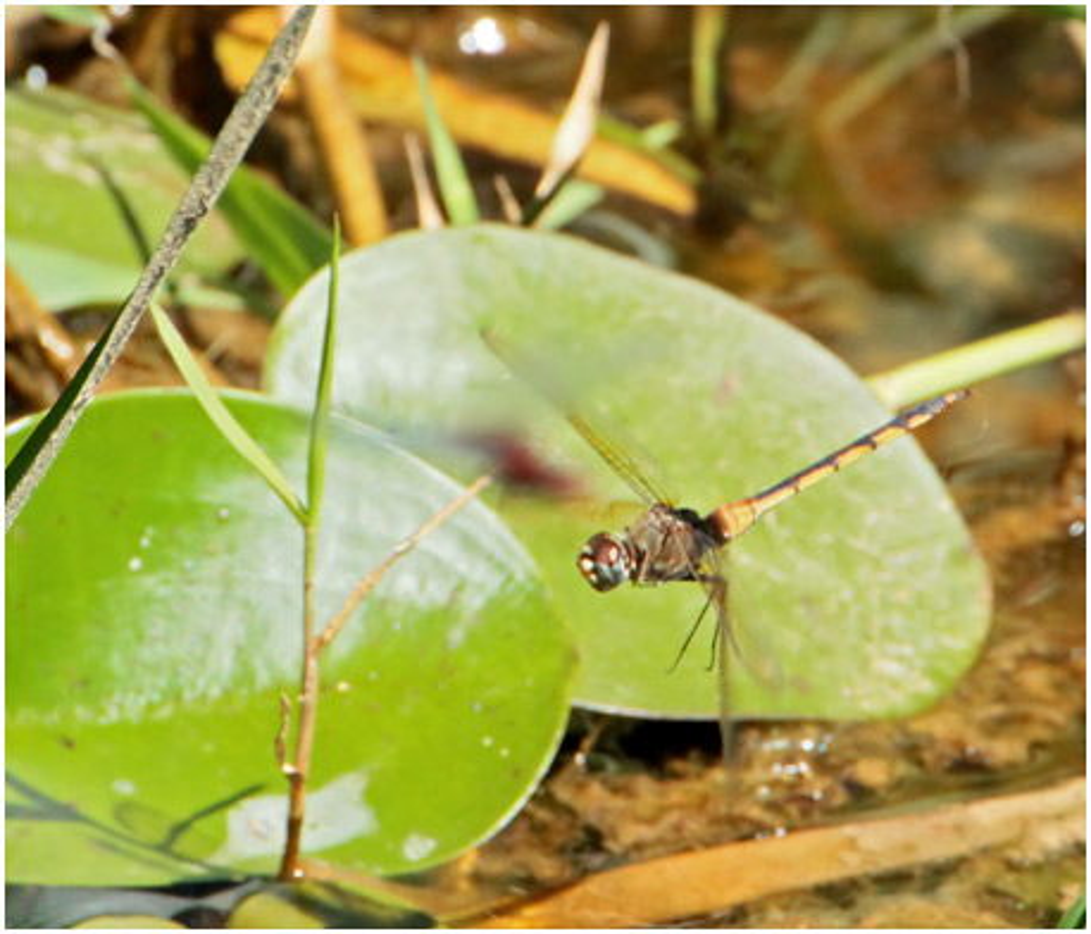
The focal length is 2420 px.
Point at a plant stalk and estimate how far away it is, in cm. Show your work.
Pixel: (308, 711)
Edge pixels: (294, 878), (313, 525)
Size in the image = √((313 − 294)² + (878 − 525)²) = 354 px
Actual size ≈ 3.3 cm
Depth = focal length × actual size / size in the image = 2420 × 3.3 / 354 = 22.6 cm
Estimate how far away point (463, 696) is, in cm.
23.6
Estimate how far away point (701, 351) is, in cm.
26.5
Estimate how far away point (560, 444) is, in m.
0.257
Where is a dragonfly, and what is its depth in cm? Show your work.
Pixel: (696, 532)
Edge pixels: (591, 537), (968, 394)
Size in the image = √((968 − 591)² + (537 − 394)²) = 403 px
Actual size ≈ 4.1 cm
Depth = focal length × actual size / size in the image = 2420 × 4.1 / 403 = 24.6 cm
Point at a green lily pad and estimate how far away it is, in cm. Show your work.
Pixel: (711, 434)
Edge pixels: (353, 256), (968, 663)
Size in the image = √((968 − 353)² + (663 − 256)²) = 737 px
Actual size ≈ 7.9 cm
Depth = focal length × actual size / size in the image = 2420 × 7.9 / 737 = 25.9 cm
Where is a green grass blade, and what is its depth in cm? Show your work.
Pixel: (322, 391)
Edge pixels: (313, 527), (337, 218)
Size in the image = √((337 − 313)² + (527 − 218)²) = 310 px
Actual size ≈ 2.7 cm
Depth = focal length × actual size / size in the image = 2420 × 2.7 / 310 = 21.1 cm
